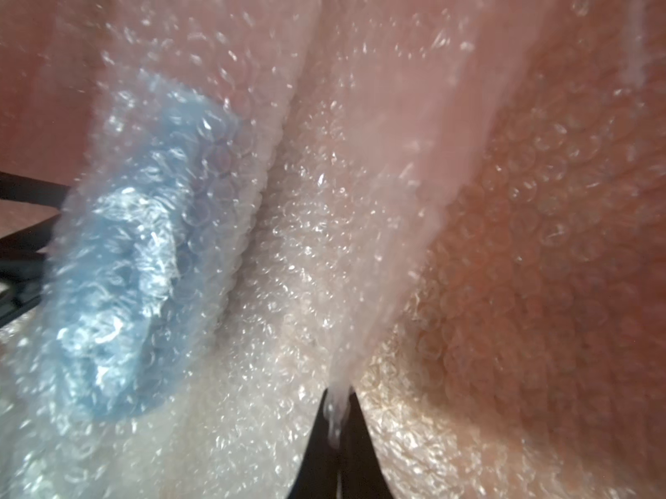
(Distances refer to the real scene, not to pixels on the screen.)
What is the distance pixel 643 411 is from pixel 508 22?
0.137 metres

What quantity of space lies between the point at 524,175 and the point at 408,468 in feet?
0.409

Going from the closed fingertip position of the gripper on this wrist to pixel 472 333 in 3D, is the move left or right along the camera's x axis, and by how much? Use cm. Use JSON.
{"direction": "right", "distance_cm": 5.3}

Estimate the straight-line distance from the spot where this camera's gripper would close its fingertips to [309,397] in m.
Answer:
0.045

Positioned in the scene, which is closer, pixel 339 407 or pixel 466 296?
pixel 339 407

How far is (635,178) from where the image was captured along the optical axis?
91 mm

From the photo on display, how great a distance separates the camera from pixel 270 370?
0.138 m

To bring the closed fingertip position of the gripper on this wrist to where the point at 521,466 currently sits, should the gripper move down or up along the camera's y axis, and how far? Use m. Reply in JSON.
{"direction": "down", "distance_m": 0.030}

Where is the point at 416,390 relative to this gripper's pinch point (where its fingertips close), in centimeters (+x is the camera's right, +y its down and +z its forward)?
(3.3, 0.8, 2.5)

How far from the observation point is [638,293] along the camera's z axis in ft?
0.302

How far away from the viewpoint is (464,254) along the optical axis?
111mm

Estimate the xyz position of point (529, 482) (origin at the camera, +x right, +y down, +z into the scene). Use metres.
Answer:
(0.076, 0.084, 0.108)

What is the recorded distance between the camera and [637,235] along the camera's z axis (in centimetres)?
9.1

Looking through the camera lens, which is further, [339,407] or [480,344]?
[480,344]

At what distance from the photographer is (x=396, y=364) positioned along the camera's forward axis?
0.124m

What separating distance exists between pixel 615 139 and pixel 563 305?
5.6 cm

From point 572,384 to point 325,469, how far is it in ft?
0.317

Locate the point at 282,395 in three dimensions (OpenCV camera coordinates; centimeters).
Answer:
(-2.4, 6.6, 13.8)

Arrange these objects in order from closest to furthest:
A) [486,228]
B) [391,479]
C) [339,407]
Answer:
[339,407]
[486,228]
[391,479]

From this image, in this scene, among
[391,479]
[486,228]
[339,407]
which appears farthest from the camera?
[391,479]

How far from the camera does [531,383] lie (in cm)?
10.5

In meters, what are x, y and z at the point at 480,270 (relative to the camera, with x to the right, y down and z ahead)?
(0.059, 0.008, 0.110)

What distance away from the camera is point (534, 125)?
0.328 ft

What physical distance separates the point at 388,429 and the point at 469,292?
0.224 ft

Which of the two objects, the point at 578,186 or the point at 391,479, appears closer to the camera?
the point at 578,186

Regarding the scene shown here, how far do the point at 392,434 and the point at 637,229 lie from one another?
4.66 inches

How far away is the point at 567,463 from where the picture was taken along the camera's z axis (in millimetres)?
103
